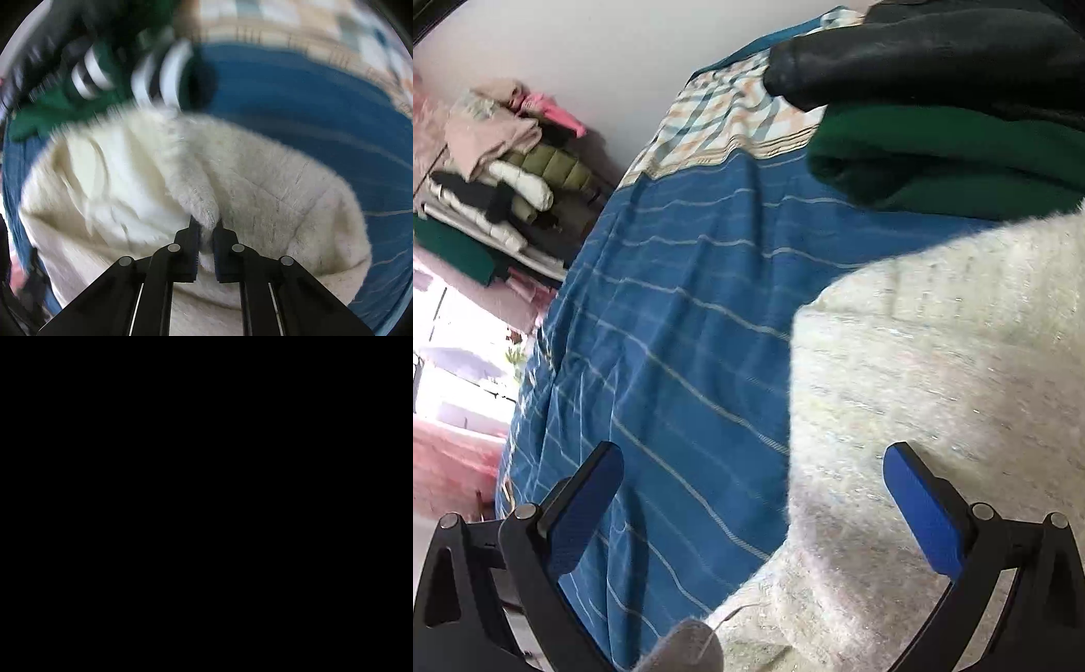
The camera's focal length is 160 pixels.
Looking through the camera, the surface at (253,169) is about 106 millimeters away.
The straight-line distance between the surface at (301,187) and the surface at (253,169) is 39 millimeters.
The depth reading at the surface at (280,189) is 103 millimeters.
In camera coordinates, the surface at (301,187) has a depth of 100 millimeters.
